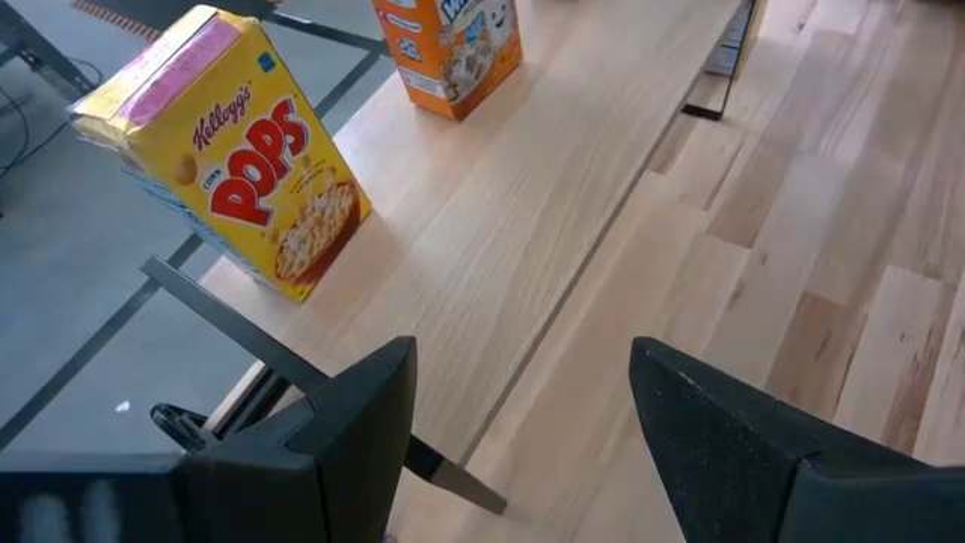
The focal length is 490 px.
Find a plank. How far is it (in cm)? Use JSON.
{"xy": [498, 189], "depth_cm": 28.3}
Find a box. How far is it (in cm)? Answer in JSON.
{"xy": [202, 115], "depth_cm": 18.9}
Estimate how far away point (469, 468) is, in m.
0.35
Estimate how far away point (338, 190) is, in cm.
26.3
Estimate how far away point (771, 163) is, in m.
0.43
